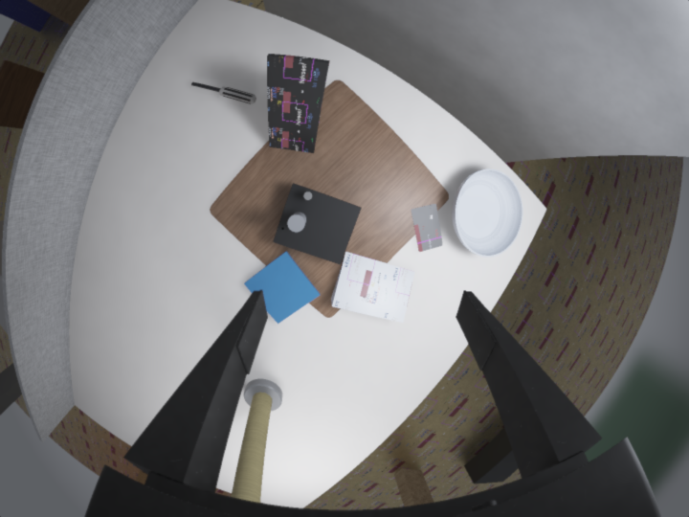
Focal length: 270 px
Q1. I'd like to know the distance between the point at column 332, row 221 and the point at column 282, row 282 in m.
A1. 0.150

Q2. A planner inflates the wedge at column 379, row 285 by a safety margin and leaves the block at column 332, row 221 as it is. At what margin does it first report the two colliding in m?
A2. 0.009

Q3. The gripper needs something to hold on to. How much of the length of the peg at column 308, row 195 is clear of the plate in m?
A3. 0.024

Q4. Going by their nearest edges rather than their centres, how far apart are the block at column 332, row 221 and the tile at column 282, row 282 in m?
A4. 0.016

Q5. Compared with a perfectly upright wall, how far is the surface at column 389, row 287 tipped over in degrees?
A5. 70

